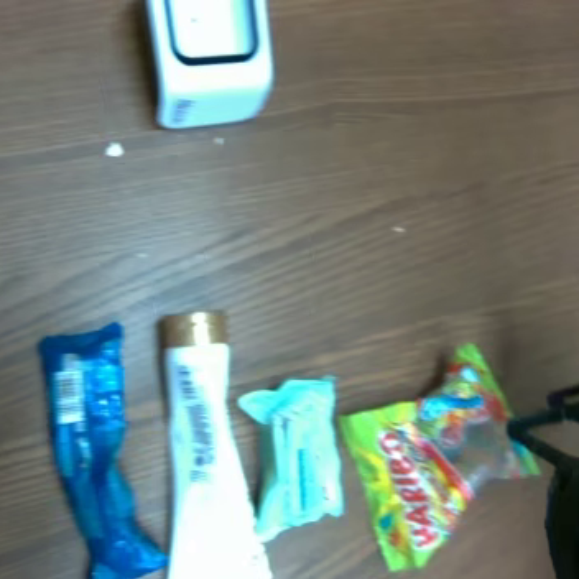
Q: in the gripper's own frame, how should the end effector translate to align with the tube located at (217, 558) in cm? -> 3.0 left, then 27.7 down
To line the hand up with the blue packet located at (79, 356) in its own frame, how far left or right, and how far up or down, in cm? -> 12.9 left, then 13.5 down
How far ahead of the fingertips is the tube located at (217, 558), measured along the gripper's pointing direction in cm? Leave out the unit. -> 20.0
